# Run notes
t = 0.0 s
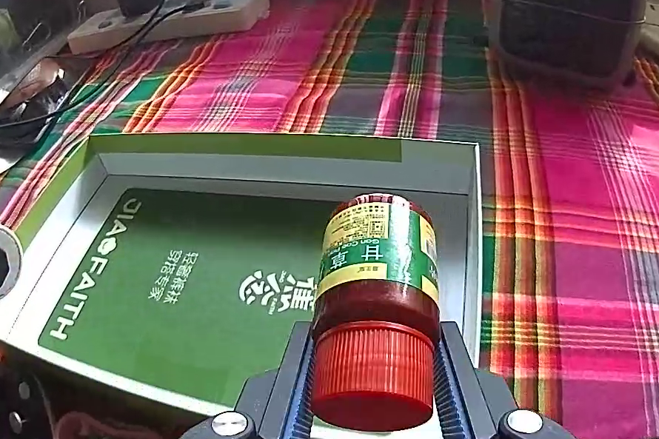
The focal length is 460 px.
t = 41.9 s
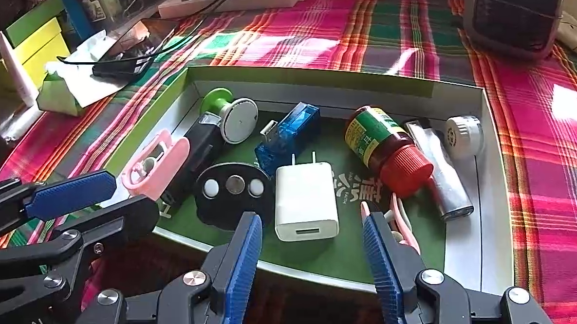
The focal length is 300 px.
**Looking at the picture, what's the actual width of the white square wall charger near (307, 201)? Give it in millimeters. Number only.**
33

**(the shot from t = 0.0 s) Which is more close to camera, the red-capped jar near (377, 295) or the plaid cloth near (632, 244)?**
red-capped jar

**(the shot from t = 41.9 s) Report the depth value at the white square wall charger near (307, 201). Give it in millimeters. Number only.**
156

